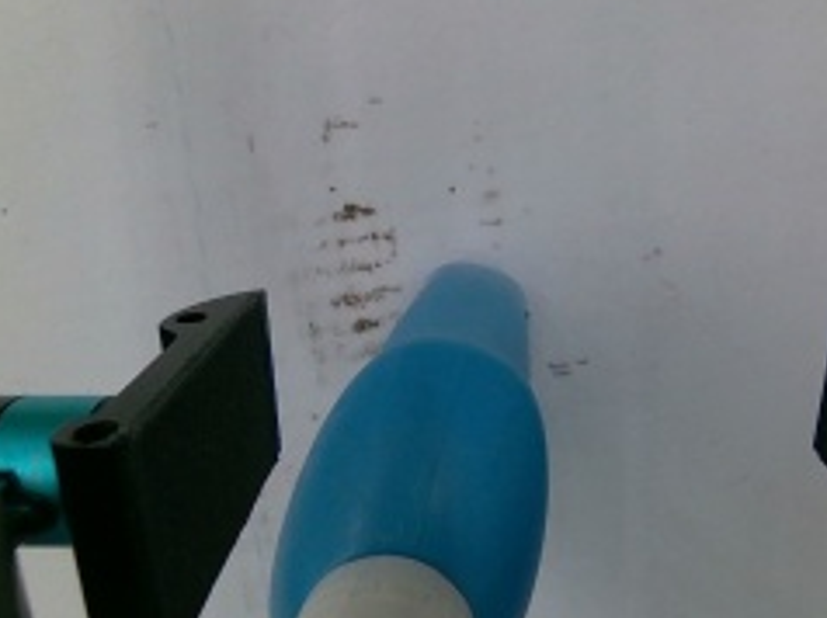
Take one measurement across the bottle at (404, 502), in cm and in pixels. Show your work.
Actual span ≈ 5.1 cm
Endpoints: (301, 482), (543, 530)
Apparent span = sqrt((543 - 301)^2 + (530 - 482)^2) = 247 px
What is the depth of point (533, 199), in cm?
29.7
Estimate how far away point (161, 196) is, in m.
0.300
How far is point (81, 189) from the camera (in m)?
0.300
